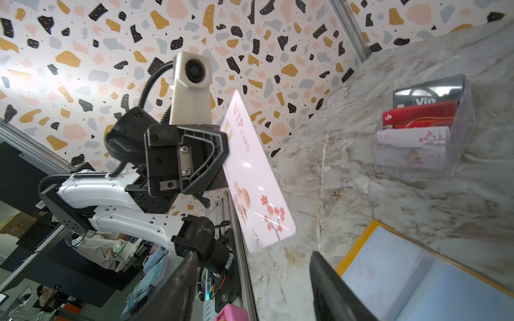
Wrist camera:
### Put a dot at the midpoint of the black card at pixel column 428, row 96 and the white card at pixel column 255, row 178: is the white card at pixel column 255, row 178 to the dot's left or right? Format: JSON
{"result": "left"}

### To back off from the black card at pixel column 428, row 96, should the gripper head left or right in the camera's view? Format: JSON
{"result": "left"}

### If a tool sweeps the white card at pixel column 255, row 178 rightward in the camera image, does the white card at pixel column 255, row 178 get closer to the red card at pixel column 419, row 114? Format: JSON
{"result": "yes"}

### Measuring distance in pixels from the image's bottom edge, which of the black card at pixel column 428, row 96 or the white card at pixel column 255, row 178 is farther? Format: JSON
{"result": "the black card"}

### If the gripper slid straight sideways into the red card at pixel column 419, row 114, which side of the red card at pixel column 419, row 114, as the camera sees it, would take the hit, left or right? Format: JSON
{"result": "left"}

